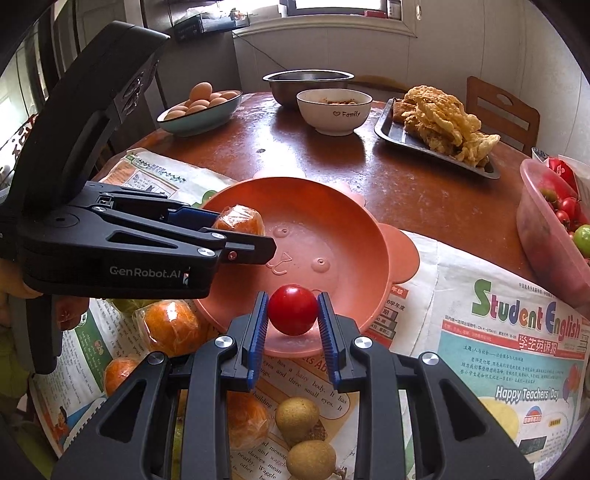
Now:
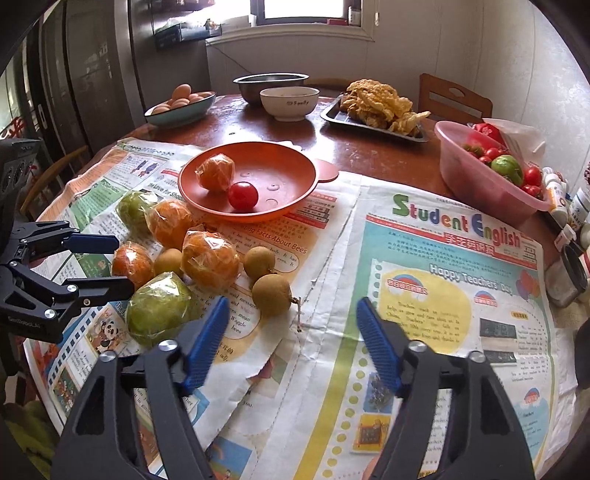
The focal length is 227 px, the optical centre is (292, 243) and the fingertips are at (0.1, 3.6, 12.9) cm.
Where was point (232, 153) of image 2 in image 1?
[262, 194]
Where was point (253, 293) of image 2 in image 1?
[288, 463]
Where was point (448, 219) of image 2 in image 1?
[526, 313]
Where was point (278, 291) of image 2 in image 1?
[319, 474]
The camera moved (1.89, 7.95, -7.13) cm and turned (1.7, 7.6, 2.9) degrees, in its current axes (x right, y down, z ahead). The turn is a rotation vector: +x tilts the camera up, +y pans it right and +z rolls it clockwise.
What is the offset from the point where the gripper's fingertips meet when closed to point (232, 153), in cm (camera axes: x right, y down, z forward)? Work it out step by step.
Match in image 1: (262, 194)
Lens distortion: too large to triangulate
Depth ≈ 26.4 cm
Right of the camera ≈ -7.7 cm
Down from the camera ≈ -11.5 cm
Offset = (right, down, depth) − fingertips = (-7.7, -11.5, 26.4) − (0.1, 3.6, 12.9) = (-7.8, -15.1, 13.5) cm
Is that point where the fingertips would close? no
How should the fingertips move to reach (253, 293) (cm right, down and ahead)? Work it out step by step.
Match in image 1: (288, 463)
Lens distortion: too large to triangulate
Depth ≈ 14.1 cm
Right of the camera = (x − centre x) × depth ÷ focal length = (253 − 292) × 14.1 ÷ 227 = -2.4 cm
Down from the camera = (y − centre y) × depth ÷ focal length = (293 − 243) × 14.1 ÷ 227 = 3.1 cm
Offset = (right, down, depth) − fingertips = (-2.4, 3.1, 14.1) − (0.1, 3.6, 12.9) = (-2.5, -0.5, 1.2) cm
Is that point where the fingertips would close? maybe
